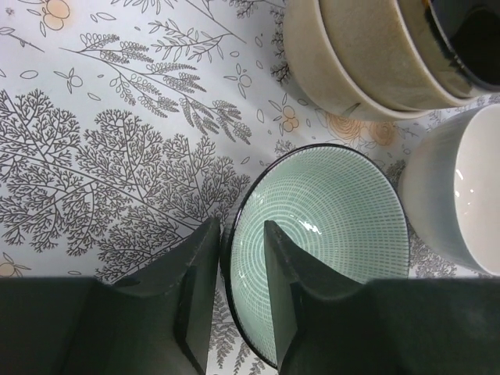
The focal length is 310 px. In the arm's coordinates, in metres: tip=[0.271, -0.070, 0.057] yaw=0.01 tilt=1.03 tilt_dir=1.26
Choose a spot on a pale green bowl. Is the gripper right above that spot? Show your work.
Pale green bowl: at (329, 197)
Going straight down, the gripper lands at: (211, 224)
Error right in the picture ≈ 0.063 m
Error up in the picture ≈ 0.017 m
Picture right, in the arm's axes = (cos(yaw), sin(yaw)) = (cos(0.01), sin(0.01)) = (1.000, 0.010)
Picture up, in the arm's axes = (-sin(yaw), cos(yaw)) = (-0.010, 1.000)
Move = error right · picture right + error up · picture up = 0.063 · (1.000, 0.010) + 0.017 · (-0.010, 1.000) = (0.063, 0.018) m
Goal = tip + move = (0.271, -0.070) + (0.063, 0.018) = (0.334, -0.052) m
Distance to move = √(0.063² + 0.018²) = 0.066 m
Lined up (within 0.02 m)? 0.066 ≥ 0.02, so no
